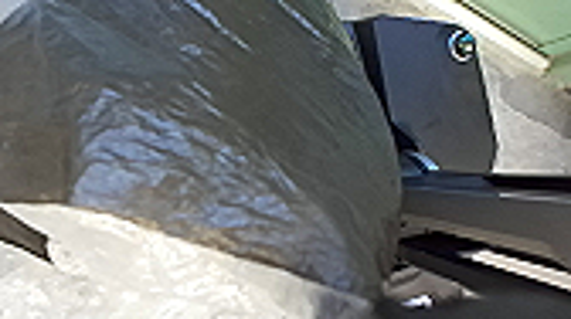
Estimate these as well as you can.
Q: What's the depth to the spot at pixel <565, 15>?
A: 986 mm
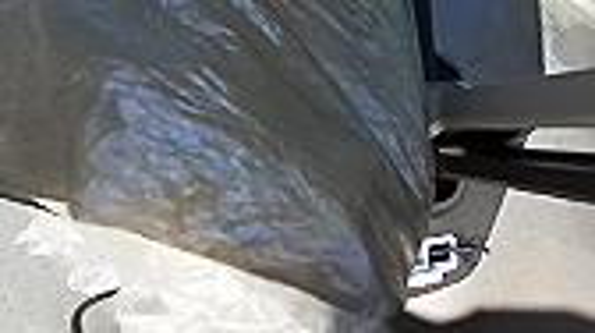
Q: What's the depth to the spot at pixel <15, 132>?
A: 137 mm
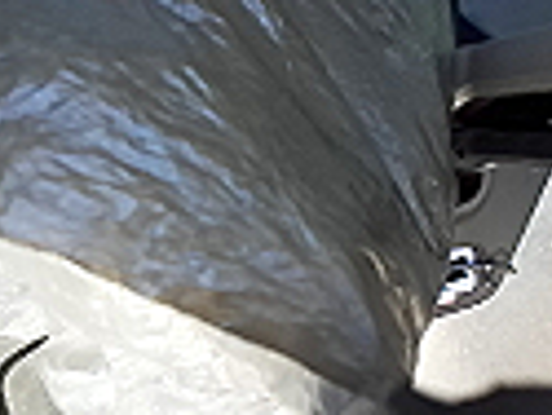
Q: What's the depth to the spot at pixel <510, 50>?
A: 223 mm
